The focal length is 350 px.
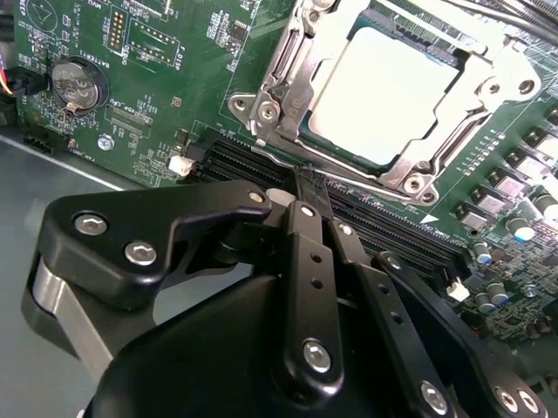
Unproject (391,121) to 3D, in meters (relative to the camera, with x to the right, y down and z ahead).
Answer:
(0.044, -0.033, 0.133)

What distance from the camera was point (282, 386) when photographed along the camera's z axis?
0.207 feet

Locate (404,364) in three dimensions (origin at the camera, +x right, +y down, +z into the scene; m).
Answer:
(0.026, 0.033, 0.071)

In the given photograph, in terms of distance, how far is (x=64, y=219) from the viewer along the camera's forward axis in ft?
0.237

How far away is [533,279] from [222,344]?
18.2cm

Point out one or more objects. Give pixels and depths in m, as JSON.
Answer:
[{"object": "thin locking lever", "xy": [355, 182], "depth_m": 0.155}, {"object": "cpu cover", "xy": [292, 65], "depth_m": 0.128}, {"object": "motherboard", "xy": [201, 78], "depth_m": 0.141}]

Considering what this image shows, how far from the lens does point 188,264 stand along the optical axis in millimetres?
102

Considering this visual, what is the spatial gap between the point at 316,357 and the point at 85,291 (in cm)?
4.9

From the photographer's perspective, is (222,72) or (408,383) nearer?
(408,383)

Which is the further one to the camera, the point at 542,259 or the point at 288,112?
the point at 542,259

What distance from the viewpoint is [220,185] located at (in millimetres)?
112

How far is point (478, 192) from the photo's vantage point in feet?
0.497

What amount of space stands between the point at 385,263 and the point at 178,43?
114 millimetres

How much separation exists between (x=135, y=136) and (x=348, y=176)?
10.0cm

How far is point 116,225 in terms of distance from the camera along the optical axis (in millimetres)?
77

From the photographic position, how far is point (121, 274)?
67 mm

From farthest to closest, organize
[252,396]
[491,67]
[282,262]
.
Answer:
[491,67]
[282,262]
[252,396]

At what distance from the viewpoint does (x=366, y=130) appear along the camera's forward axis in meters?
0.136
